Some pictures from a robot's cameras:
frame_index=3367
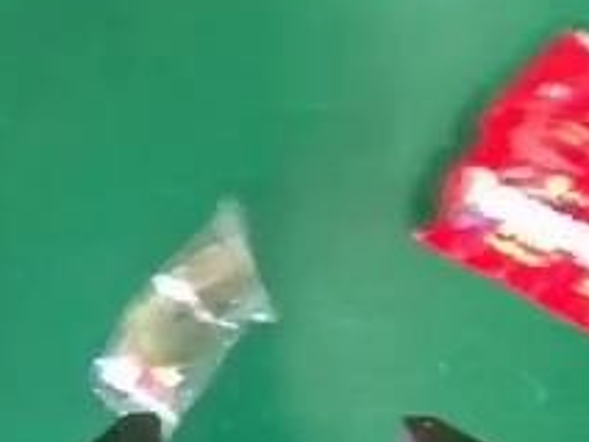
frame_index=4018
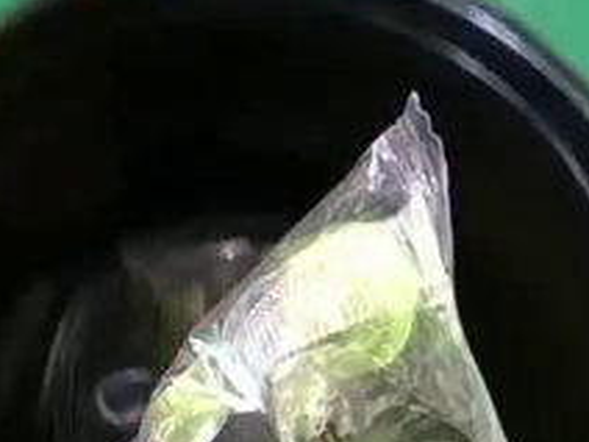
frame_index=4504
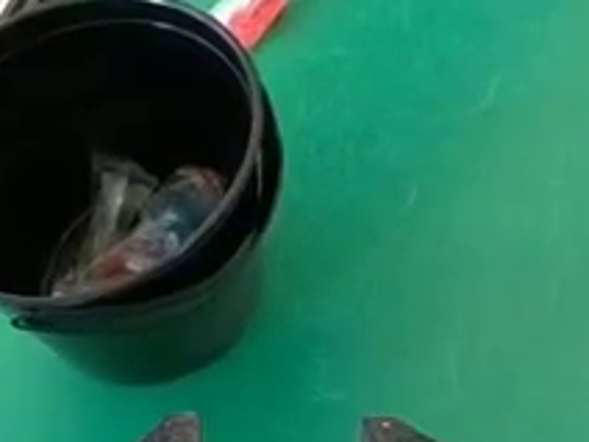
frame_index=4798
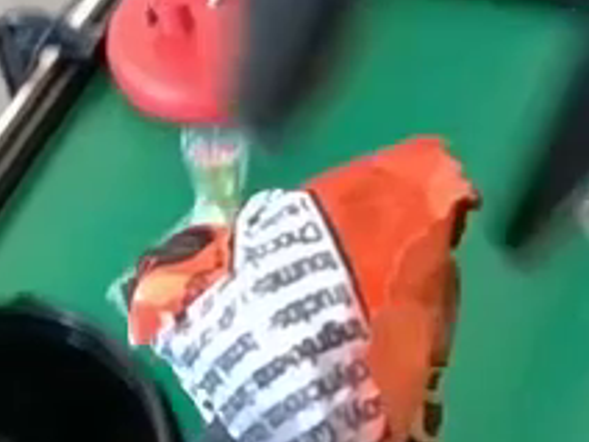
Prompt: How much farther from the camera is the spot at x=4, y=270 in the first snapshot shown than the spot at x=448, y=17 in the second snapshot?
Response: 11.0cm

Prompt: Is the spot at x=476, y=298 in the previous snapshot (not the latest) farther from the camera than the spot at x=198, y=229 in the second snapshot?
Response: Yep

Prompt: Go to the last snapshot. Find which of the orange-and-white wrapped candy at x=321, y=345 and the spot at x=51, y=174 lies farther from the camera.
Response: The spot at x=51, y=174

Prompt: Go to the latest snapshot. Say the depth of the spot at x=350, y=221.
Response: 8.4cm

